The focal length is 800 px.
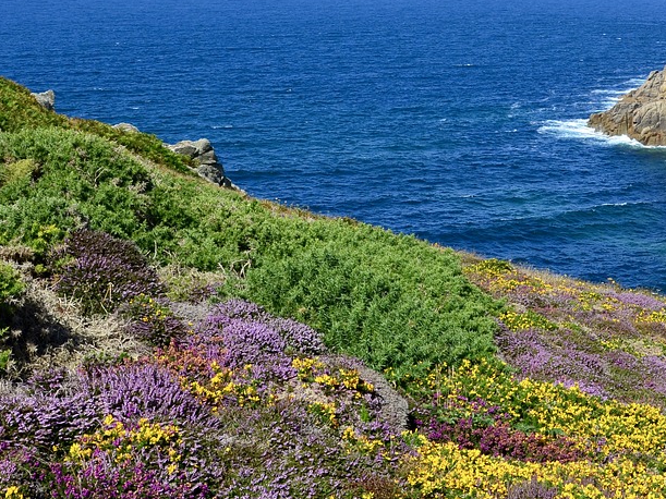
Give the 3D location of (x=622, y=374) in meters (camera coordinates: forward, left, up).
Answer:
(16.14, -5.98, -2.59)

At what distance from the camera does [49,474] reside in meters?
8.02

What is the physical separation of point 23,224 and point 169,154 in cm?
2041

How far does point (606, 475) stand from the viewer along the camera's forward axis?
10.2m

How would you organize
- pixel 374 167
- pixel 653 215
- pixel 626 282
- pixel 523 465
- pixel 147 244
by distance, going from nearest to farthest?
pixel 523 465, pixel 147 244, pixel 626 282, pixel 653 215, pixel 374 167

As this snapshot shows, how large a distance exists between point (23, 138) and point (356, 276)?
7437mm

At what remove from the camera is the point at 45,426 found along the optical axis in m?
8.53

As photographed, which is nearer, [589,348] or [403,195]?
[589,348]

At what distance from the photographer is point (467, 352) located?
44.3 feet

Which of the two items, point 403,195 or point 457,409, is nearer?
point 457,409

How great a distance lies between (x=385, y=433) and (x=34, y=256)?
18.6 ft

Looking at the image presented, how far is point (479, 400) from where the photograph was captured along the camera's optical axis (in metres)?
12.2

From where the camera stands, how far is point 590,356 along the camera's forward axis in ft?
54.6

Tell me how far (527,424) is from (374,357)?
8.33 feet

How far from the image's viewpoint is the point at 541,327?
17968mm

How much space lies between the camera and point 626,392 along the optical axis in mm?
15096

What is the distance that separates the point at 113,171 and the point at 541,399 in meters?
9.56

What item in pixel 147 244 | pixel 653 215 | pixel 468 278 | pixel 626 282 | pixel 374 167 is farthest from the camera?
pixel 374 167

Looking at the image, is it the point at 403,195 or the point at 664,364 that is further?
the point at 403,195

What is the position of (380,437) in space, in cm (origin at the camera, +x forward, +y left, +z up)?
(1034, -64, -235)

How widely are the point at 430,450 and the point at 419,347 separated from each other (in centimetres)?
275

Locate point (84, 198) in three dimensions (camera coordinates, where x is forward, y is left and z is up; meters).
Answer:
(15.62, 4.54, 0.98)

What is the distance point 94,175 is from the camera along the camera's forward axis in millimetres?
16362
